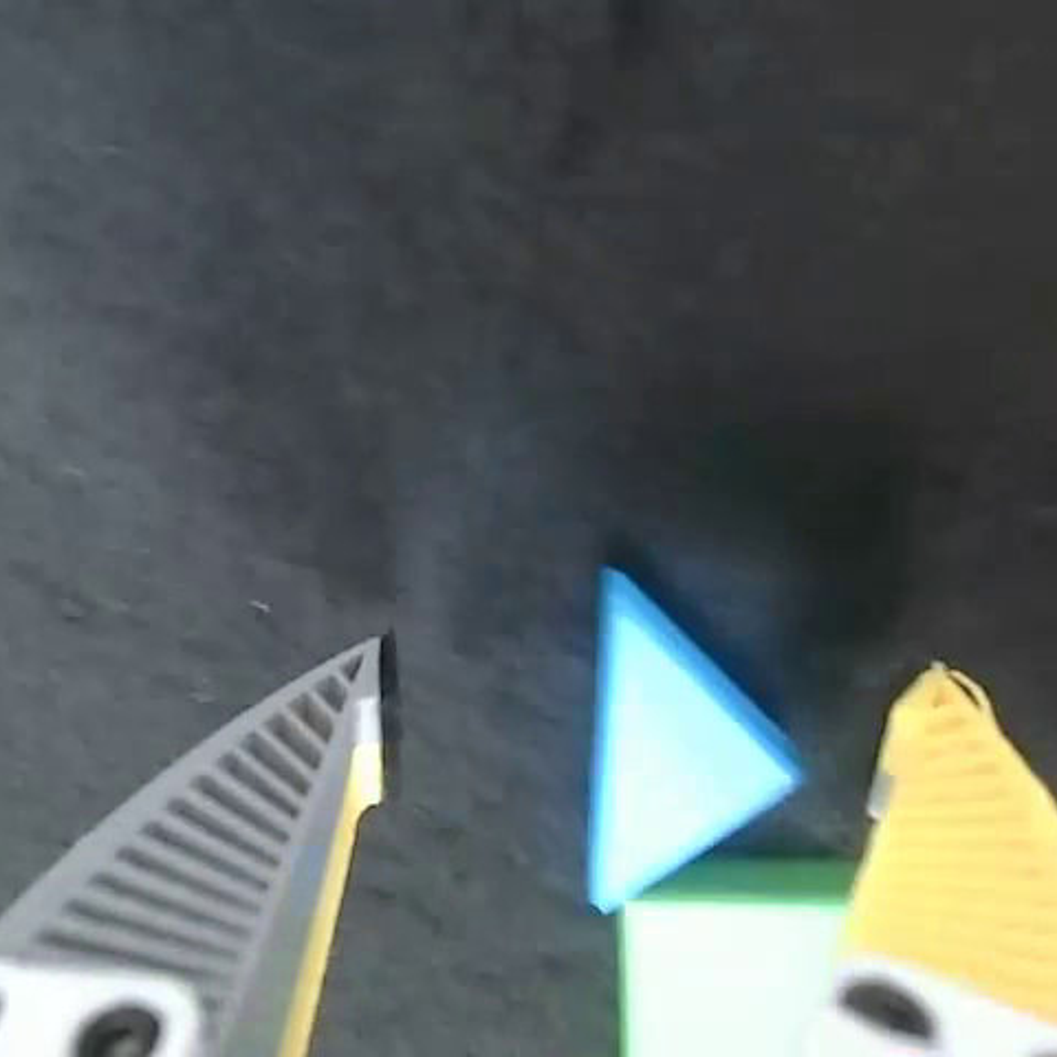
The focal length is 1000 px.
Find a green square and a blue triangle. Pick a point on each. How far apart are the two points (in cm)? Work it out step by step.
Green square: at (723, 945), depth ≈ 13.1 cm
Blue triangle: at (694, 760), depth ≈ 12.2 cm
Difference across the image ≈ 2.7 cm
Depth difference = 13.1 - 12.2 = 0.9 cm
Total distance = √(difference across the image² + depth difference²) = √(2.7² + 0.9²) = 2.8 cm
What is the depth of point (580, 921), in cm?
14.0
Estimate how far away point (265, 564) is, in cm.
11.9
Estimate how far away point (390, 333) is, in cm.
10.9
